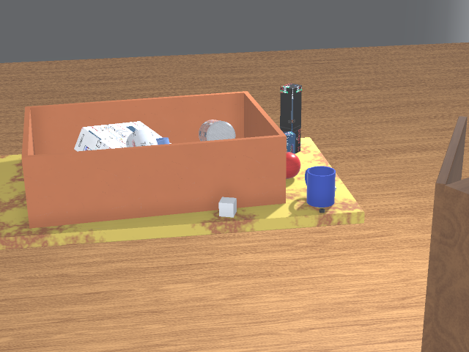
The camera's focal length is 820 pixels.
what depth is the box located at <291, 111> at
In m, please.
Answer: About 2.23 m.
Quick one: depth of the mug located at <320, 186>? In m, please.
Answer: About 1.92 m.
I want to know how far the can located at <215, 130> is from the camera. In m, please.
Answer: About 2.02 m.
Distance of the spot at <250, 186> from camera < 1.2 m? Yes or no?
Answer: No.
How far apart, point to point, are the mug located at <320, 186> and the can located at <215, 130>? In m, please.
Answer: About 0.30 m.
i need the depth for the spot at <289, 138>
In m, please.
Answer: About 2.22 m.
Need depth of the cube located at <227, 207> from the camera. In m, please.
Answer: About 1.89 m.
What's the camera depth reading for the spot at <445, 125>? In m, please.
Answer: About 4.88 m.
